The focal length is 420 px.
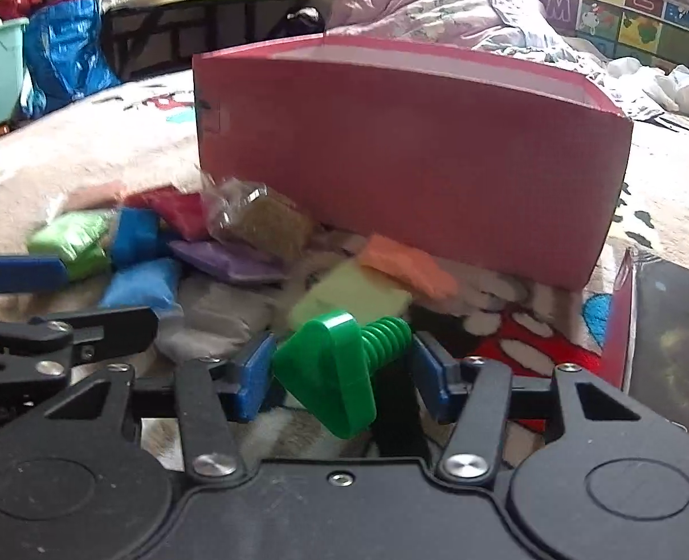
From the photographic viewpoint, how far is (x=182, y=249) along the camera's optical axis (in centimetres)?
20.9

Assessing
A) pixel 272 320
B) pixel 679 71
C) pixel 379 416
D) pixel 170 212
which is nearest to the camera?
pixel 379 416

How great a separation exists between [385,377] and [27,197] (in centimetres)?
33.9

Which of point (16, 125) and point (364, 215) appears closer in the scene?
point (364, 215)

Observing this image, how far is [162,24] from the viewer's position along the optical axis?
1.655 metres

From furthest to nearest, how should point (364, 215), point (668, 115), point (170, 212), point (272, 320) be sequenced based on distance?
point (668, 115), point (364, 215), point (170, 212), point (272, 320)

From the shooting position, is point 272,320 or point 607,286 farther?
point 607,286

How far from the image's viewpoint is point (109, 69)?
1163 mm

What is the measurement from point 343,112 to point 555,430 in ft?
0.651

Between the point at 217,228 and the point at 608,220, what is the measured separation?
0.667ft

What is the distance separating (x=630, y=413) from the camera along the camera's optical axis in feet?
0.217

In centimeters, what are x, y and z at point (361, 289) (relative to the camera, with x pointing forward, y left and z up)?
(20.3, -0.8, -0.5)

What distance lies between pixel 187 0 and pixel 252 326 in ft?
4.550

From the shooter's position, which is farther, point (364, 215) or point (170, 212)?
point (364, 215)

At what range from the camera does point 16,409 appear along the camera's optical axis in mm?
71

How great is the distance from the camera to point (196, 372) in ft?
0.296

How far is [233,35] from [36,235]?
2142 millimetres

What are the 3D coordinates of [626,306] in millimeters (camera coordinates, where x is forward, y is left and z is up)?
(177, -140, -16)

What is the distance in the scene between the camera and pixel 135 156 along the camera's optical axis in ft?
1.226

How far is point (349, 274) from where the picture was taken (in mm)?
210

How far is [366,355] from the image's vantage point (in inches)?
4.78

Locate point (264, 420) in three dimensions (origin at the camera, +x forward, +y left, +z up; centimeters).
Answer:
(15.9, 3.1, -5.6)

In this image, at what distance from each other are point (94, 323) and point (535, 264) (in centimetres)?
22.0
